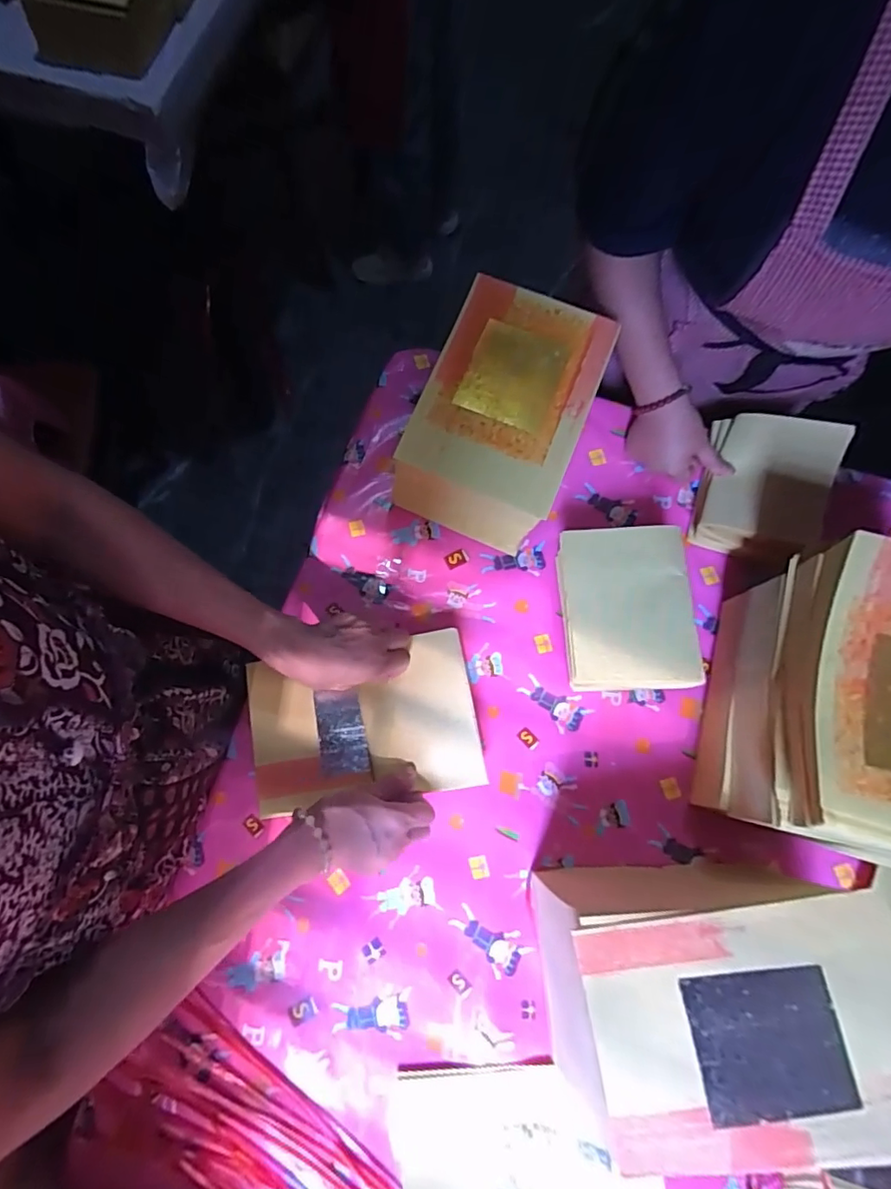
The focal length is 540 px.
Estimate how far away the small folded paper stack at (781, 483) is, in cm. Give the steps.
Endpoints: (690, 542), (853, 427)
True size ~ 22.5 cm
Apparent size = sqrt((853 - 690)**2 + (542 - 427)**2) = 199 px
Depth = focal length * true size / apparent size = 540 * 22.5 / 199 = 61.1 cm
